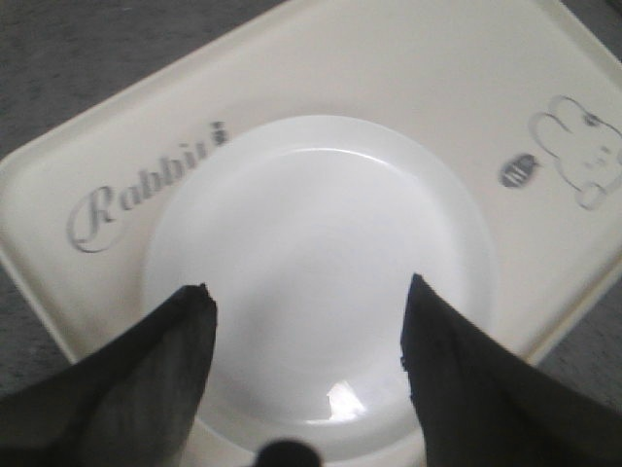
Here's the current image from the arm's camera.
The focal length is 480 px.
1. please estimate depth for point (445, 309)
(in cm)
10.2
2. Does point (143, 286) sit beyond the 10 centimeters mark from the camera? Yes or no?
Yes.
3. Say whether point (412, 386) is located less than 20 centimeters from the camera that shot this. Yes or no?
Yes.
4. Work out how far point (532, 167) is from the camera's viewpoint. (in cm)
31.0
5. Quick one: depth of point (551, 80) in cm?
33.5
